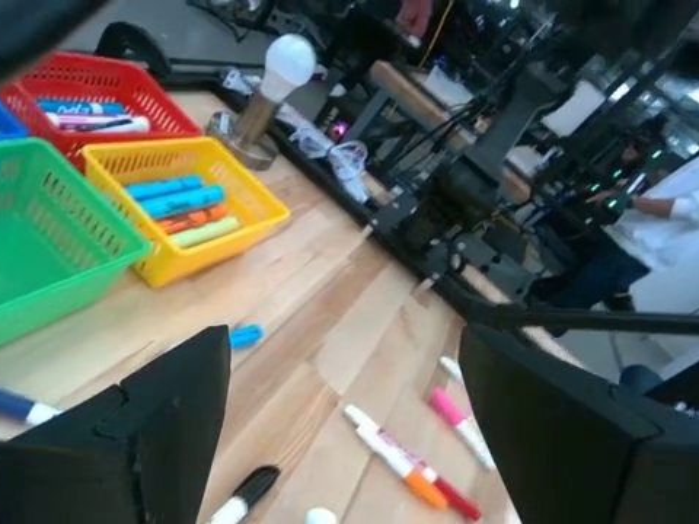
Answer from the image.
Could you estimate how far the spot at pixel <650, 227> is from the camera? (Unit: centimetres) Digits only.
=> 200.7
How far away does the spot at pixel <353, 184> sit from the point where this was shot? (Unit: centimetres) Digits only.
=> 68.7
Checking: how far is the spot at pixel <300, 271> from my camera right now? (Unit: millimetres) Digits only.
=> 491
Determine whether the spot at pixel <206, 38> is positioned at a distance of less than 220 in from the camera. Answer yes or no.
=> Yes
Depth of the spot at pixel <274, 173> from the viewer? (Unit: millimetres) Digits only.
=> 613
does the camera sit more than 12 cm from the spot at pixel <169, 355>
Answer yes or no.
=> No
